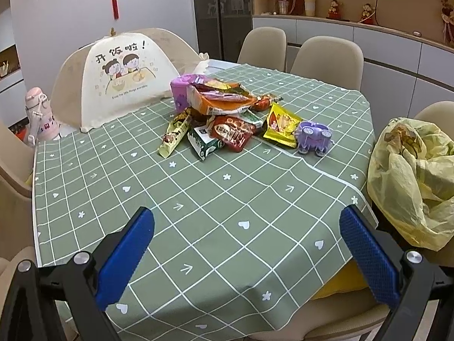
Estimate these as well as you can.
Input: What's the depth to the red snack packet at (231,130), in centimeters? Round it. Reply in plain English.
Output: From the viewpoint of this photo, the red snack packet at (231,130) is 45 centimeters away.
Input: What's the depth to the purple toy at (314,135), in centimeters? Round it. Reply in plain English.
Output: From the viewpoint of this photo, the purple toy at (314,135) is 42 centimeters away.
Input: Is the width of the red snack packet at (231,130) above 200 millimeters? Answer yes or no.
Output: no
